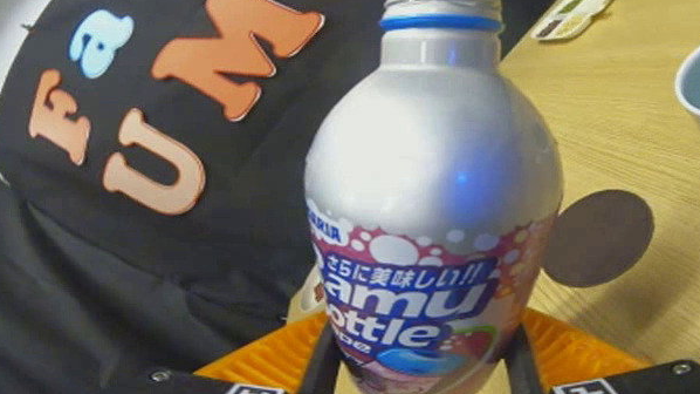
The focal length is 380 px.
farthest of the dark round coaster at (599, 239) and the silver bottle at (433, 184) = the dark round coaster
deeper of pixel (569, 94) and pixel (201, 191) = pixel (201, 191)
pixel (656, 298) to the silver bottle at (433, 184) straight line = 21.3 cm
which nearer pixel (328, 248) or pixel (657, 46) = pixel (328, 248)
